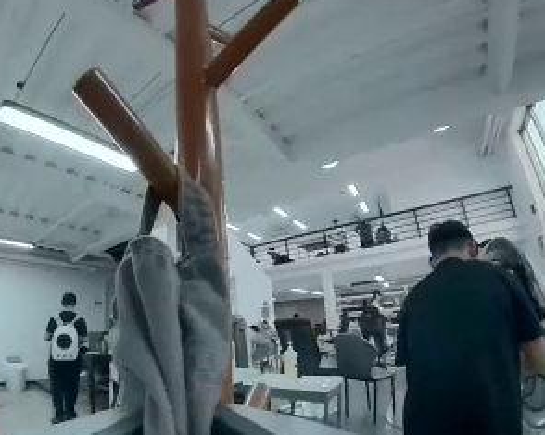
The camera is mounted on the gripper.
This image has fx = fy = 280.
camera-nearest of the spot at (73, 265) and the rack at pixel (193, 74) - the rack at pixel (193, 74)
the spot at (384, 334) z-depth - 431 centimeters
camera depth of the spot at (284, 263) - 687 centimeters
the spot at (88, 124) distance from lens - 204 centimeters
the spot at (280, 12) depth estimate - 20 centimeters
camera-to-spot at (34, 245) distance - 356 centimeters
Distance (the spot at (280, 12), the rack at pixel (193, 74)) - 8 centimeters
distance camera to the spot at (88, 12) - 111 centimeters
